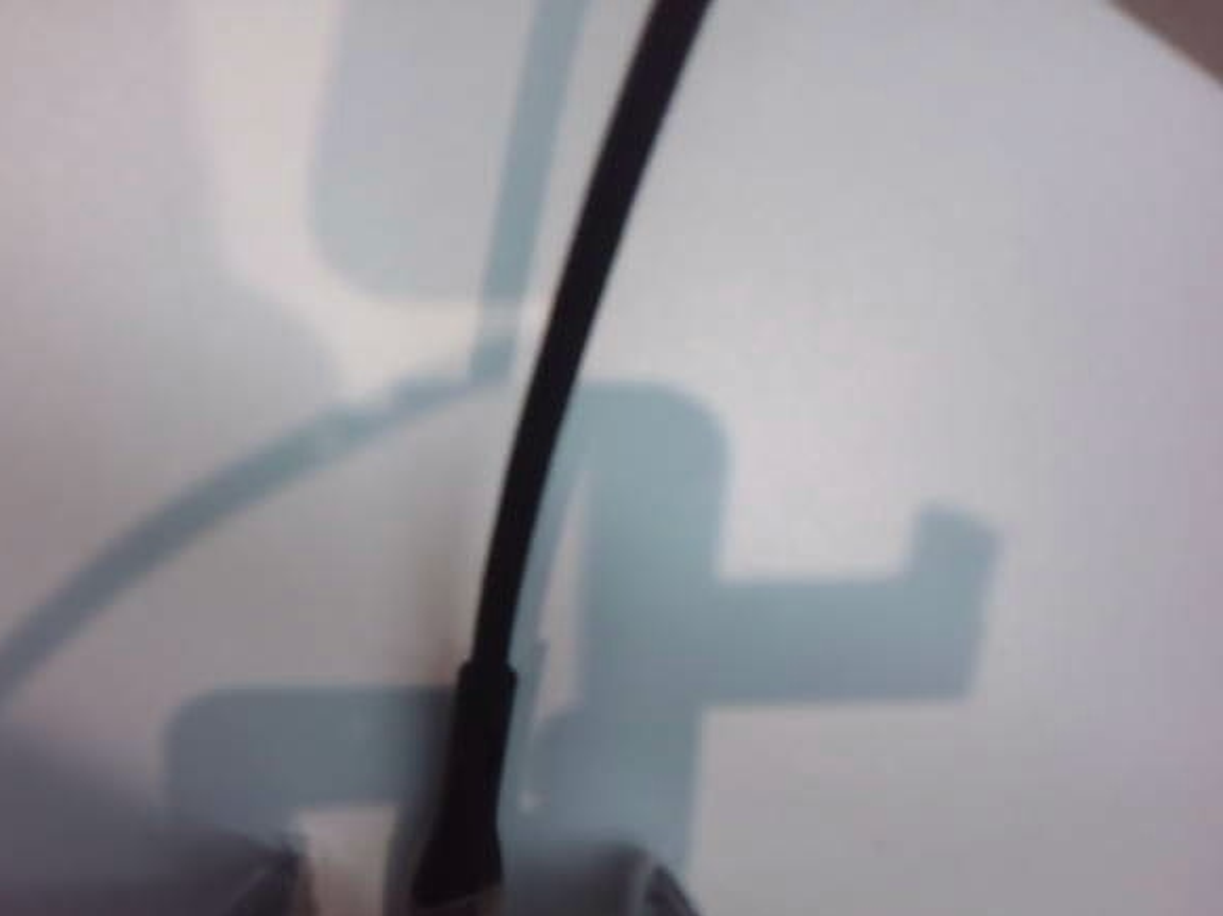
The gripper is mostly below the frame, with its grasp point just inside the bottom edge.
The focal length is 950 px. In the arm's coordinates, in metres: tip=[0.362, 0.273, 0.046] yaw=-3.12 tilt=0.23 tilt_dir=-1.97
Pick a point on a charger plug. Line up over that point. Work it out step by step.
Charger plug: pixel (461, 870)
Going straight down, the gripper lands at: (473, 872)
Error right in the picture ≈ -0.002 m
Error up in the picture ≈ 0.002 m
Picture right, in the arm's axes = (cos(yaw), sin(yaw)) = (cos(-3.12), sin(-3.12)) = (-1.000, -0.022)
Picture up, in the arm's axes = (-sin(yaw), cos(yaw)) = (0.022, -1.000)
Move = error right × picture right + error up × picture up = -0.002 × (-1.000, -0.022) + 0.002 × (0.022, -1.000) = (0.002, -0.002) m
New position = tip + move = (0.362, 0.273) + (0.002, -0.002) = (0.364, 0.271) m
Length of the move = √(0.002² + (-0.002)²) = 0.003 m
Already lined up (within 0.02 m)? 0.003 < 0.02, so yes
